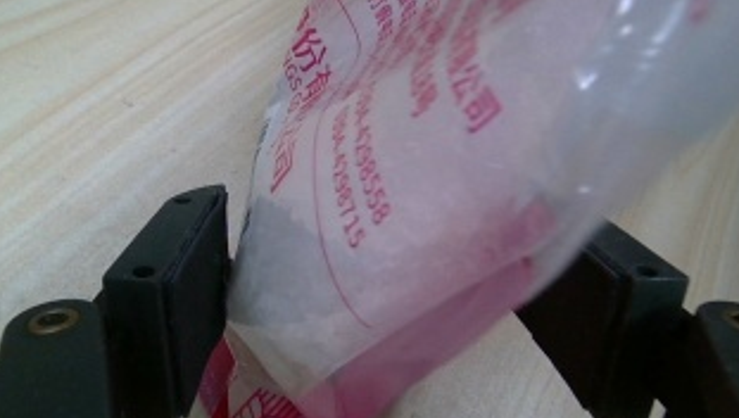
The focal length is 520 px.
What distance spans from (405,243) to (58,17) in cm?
14.9

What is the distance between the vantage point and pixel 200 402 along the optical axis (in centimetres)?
10.0

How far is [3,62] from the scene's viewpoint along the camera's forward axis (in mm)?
137

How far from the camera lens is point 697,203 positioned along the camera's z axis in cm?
19.4

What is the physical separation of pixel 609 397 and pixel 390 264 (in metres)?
0.033

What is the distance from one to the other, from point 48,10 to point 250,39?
0.202ft

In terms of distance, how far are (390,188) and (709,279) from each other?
159 mm

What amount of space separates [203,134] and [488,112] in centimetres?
10.7

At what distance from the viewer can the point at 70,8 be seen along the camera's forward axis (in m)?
0.156

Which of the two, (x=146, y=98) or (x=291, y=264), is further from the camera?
(x=146, y=98)

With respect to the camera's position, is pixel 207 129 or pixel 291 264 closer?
pixel 291 264

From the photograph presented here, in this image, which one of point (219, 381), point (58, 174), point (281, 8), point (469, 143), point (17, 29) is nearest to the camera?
point (469, 143)

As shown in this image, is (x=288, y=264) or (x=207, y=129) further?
(x=207, y=129)

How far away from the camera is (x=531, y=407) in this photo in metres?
0.129

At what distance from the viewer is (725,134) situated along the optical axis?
22.6 centimetres

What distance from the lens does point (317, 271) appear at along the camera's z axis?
2.63 inches

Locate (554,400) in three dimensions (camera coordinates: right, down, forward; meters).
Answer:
(0.047, 0.049, 0.132)

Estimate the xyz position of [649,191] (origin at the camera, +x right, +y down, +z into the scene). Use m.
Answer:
(0.100, -0.006, 0.190)

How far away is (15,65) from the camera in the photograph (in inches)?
5.44

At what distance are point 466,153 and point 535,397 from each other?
9.7cm

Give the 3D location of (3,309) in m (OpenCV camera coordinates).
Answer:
(-0.078, 0.021, 0.104)

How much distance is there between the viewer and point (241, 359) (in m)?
0.087

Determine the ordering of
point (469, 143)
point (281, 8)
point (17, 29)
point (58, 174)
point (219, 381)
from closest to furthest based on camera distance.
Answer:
point (469, 143), point (219, 381), point (58, 174), point (17, 29), point (281, 8)
